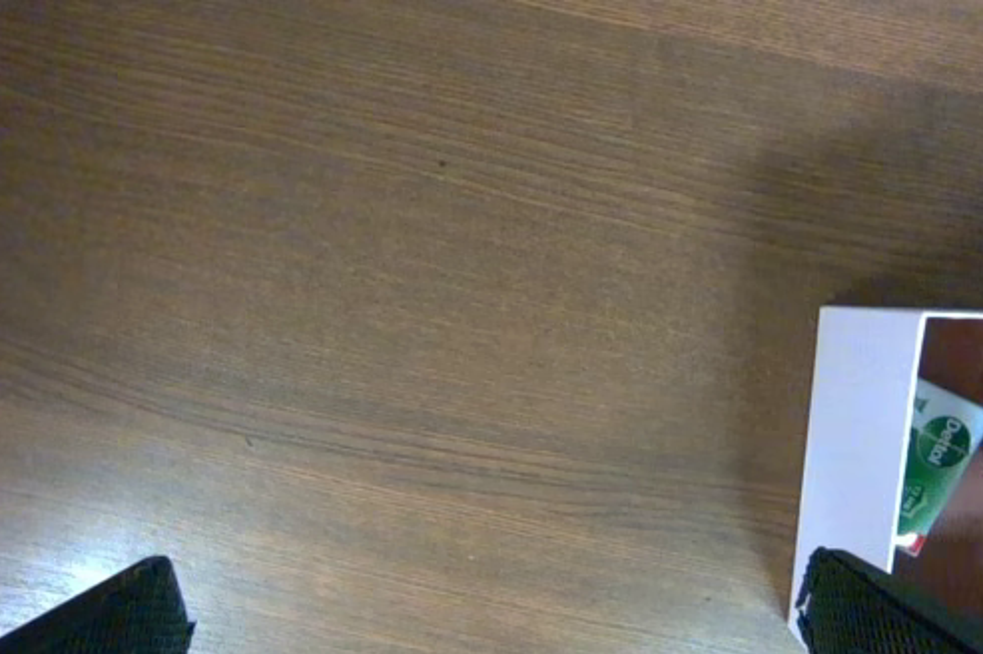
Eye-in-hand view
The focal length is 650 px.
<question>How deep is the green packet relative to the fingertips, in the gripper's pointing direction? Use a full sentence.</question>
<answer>The forward offset of the green packet from the gripper's fingertips along the tool axis is 21.7 cm.</answer>
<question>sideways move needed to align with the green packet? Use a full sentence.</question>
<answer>The left/right displacement of the green packet relative to the tool tip is 23.2 cm to the right.</answer>
